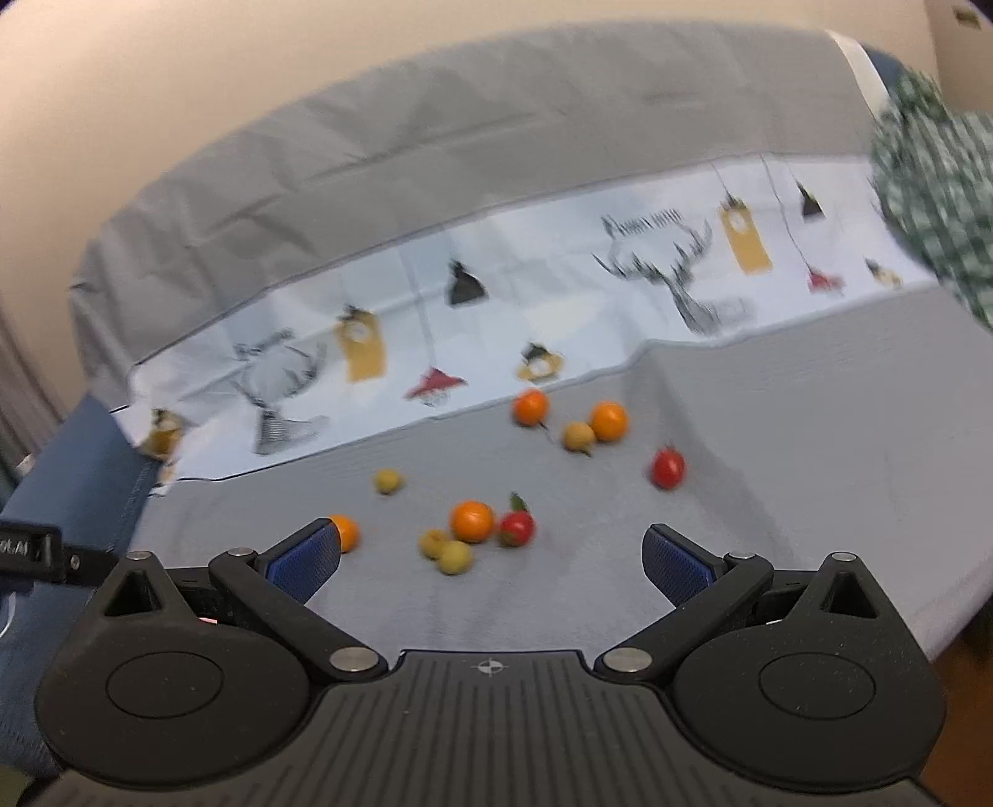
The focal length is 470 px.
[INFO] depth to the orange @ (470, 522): 39 centimetres
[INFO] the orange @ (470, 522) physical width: 4 centimetres
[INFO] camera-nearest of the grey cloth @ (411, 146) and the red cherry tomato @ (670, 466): the red cherry tomato
